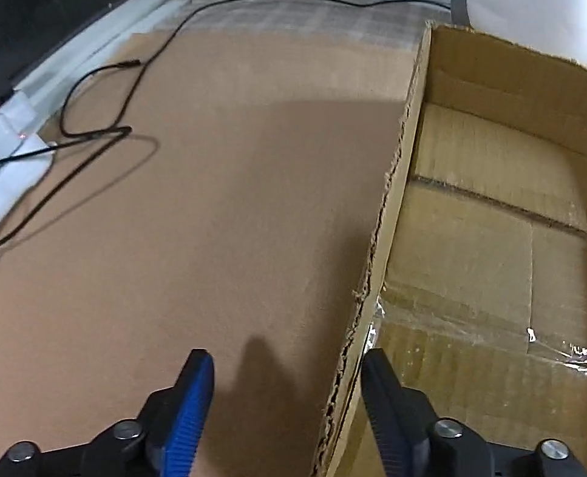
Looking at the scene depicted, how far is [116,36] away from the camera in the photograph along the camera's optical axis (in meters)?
0.35

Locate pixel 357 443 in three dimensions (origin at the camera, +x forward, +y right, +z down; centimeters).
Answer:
(12.6, 2.5, 7.8)

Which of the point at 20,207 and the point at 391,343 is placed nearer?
the point at 391,343

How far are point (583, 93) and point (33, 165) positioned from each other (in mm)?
382

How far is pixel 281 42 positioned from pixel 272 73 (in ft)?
0.19

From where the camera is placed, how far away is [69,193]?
8.60 inches

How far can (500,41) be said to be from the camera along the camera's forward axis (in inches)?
7.29

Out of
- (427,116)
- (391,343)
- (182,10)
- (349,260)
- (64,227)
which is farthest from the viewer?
(182,10)

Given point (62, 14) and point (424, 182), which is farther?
point (62, 14)

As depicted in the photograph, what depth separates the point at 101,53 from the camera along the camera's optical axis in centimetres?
32.7

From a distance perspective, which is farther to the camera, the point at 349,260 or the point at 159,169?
the point at 159,169

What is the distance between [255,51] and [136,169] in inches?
6.09

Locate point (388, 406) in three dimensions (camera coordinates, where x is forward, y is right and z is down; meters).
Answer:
(0.083, 0.024, 0.041)

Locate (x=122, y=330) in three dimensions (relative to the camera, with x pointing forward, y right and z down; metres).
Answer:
(0.164, -0.083, 0.044)

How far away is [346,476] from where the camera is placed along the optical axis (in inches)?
4.71

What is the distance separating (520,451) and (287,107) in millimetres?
236

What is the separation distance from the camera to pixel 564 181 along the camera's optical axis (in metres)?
0.19

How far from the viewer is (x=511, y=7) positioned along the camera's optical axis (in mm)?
244

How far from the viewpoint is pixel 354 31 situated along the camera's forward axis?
1.045ft

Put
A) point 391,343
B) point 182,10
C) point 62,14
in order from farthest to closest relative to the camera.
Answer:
point 182,10 → point 62,14 → point 391,343

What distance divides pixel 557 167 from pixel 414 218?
0.12 m

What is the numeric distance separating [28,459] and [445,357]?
0.15m

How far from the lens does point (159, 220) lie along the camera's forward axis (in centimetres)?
19.9
